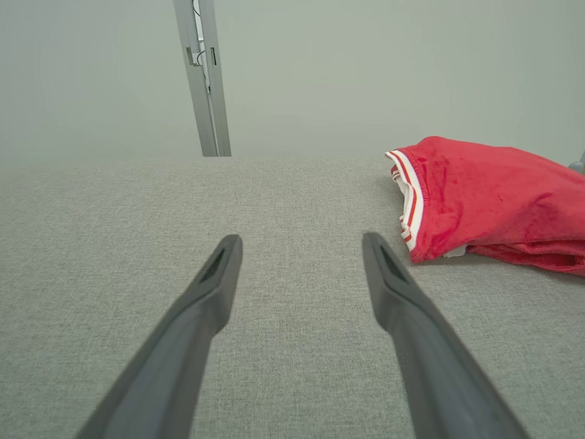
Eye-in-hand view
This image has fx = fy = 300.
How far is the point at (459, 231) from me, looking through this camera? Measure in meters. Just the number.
0.252
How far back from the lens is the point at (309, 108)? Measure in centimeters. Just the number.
73.0
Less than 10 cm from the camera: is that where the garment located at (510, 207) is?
No
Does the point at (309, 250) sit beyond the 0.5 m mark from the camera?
No
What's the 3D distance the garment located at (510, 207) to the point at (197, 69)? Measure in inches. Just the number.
26.4
